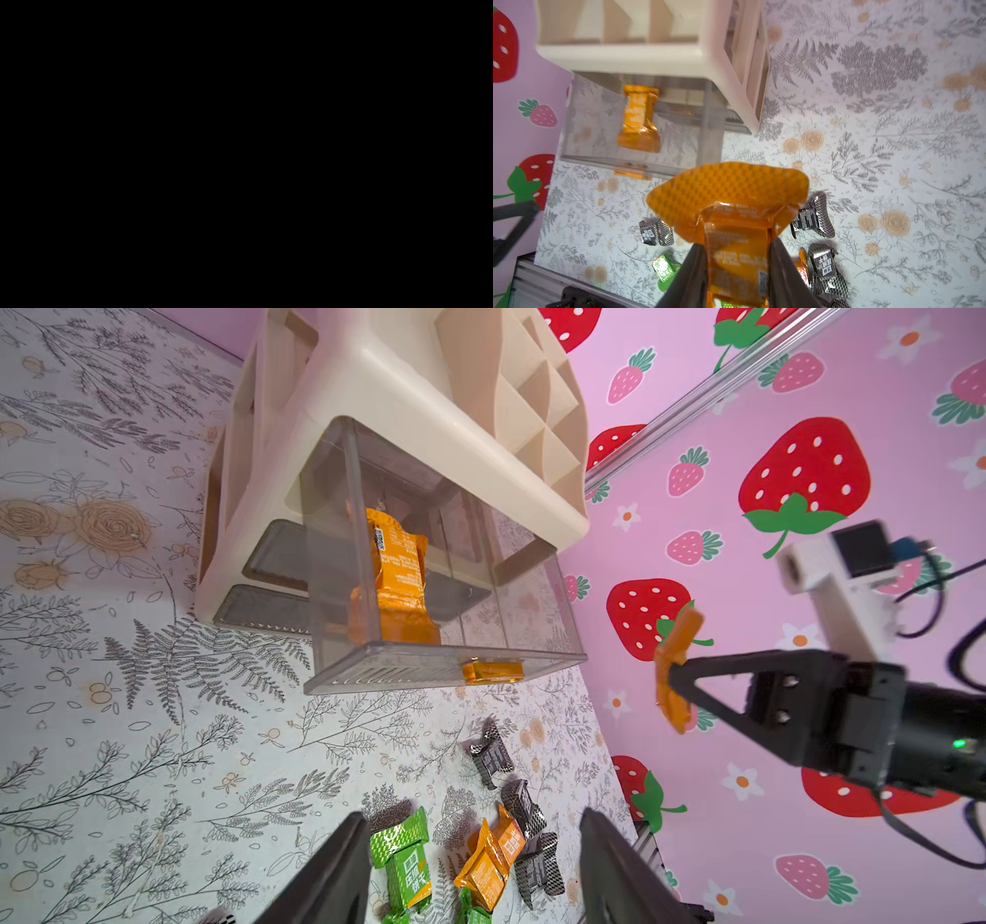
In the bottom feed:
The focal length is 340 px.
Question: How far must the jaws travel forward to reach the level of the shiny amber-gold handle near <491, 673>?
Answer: Close to 11.7cm.

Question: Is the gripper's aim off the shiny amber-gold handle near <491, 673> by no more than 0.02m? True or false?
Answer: False

